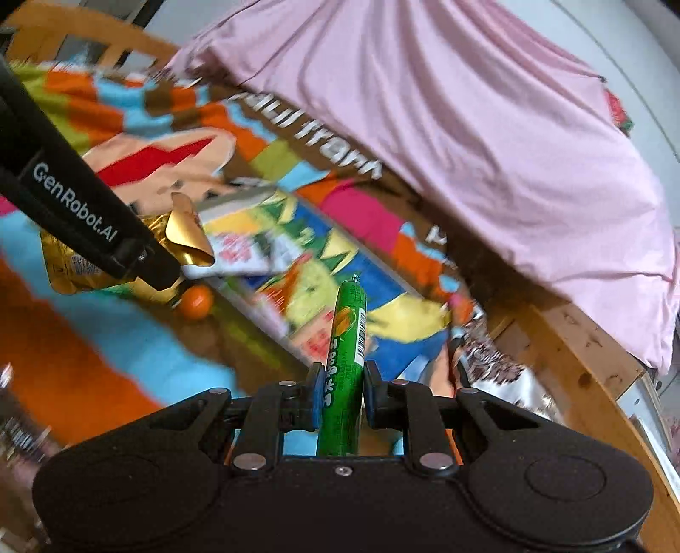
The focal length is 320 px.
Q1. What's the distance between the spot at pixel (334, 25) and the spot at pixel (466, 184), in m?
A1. 0.621 m.

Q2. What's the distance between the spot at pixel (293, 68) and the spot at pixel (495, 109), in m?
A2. 0.532 m.

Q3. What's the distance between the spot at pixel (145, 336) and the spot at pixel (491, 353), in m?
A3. 0.489 m.

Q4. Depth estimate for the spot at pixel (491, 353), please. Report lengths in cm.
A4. 48.4 cm.

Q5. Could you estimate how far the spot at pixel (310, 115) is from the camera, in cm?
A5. 64.2 cm.

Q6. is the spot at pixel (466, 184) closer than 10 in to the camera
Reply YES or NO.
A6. NO.

